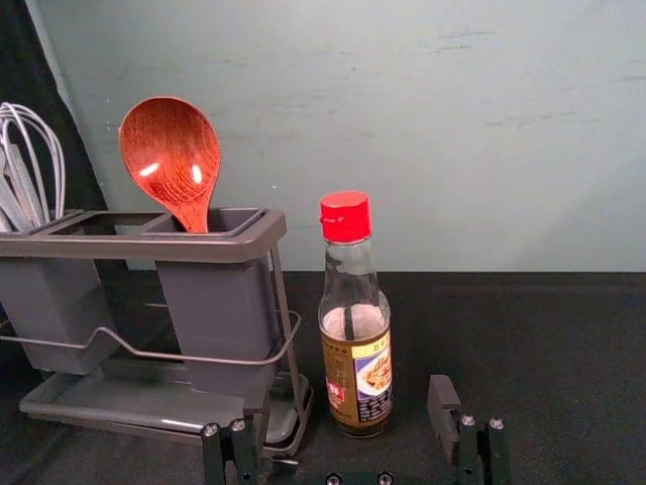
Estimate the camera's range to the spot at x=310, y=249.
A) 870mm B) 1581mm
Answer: A
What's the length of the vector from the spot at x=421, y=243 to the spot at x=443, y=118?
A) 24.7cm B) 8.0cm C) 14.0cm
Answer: A
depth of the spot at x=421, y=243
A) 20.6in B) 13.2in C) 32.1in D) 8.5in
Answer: C
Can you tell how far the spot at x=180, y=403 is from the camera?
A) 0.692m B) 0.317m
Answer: B
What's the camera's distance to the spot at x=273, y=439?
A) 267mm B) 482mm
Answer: A
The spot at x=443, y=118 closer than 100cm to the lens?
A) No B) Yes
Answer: B
